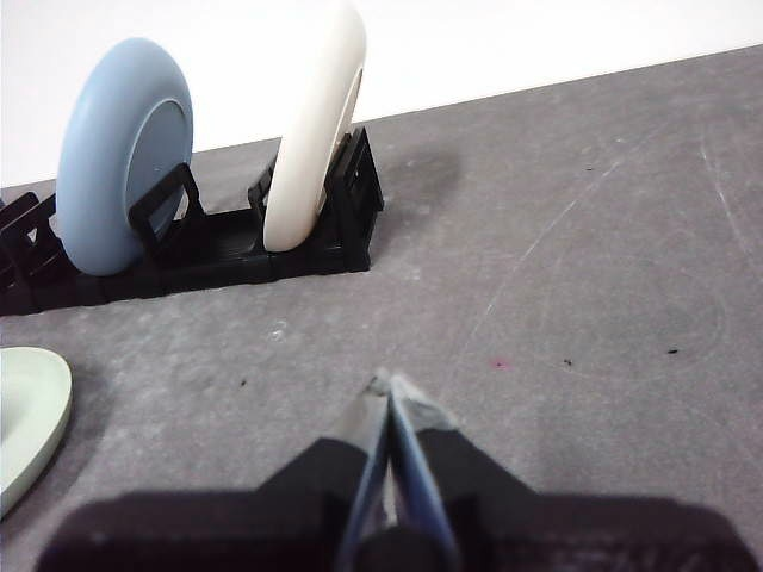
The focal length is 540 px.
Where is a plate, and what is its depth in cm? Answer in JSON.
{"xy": [131, 124], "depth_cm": 38.6}
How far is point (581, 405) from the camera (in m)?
0.27
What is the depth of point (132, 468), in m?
0.30
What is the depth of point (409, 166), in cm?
58.0
